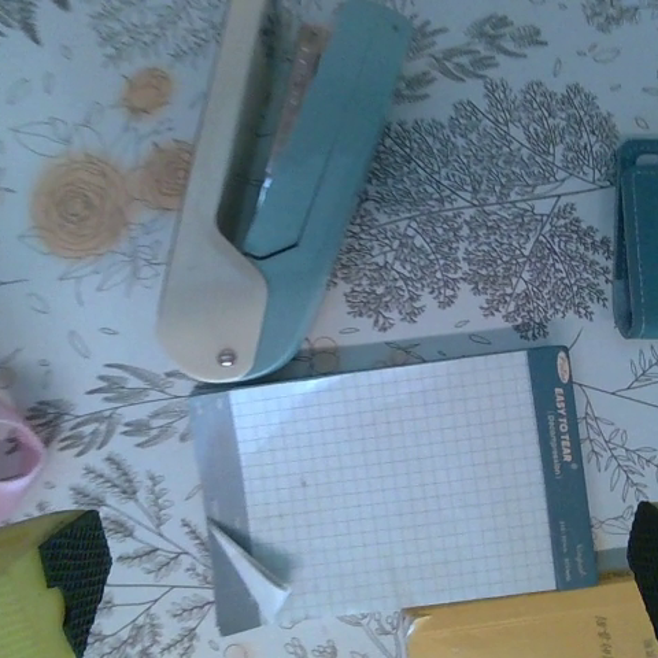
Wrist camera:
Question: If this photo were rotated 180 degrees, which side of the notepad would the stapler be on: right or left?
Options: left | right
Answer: right

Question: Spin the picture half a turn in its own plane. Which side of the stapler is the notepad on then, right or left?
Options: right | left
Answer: left

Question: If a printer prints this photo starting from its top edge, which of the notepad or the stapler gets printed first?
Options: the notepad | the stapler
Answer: the stapler

